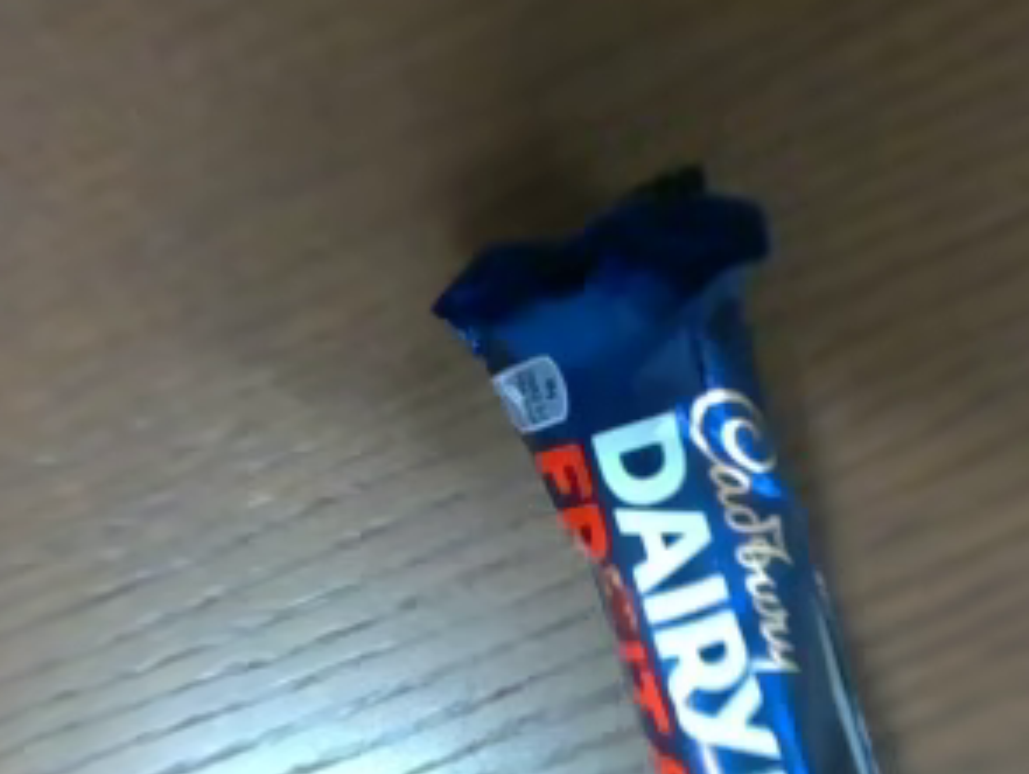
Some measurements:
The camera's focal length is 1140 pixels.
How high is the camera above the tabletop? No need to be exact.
145 mm
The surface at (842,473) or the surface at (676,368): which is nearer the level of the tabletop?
the surface at (842,473)
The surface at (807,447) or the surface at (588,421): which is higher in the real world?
the surface at (588,421)
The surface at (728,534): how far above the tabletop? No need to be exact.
22 mm
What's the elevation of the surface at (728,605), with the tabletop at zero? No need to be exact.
23 mm
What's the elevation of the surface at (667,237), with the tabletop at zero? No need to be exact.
19 mm
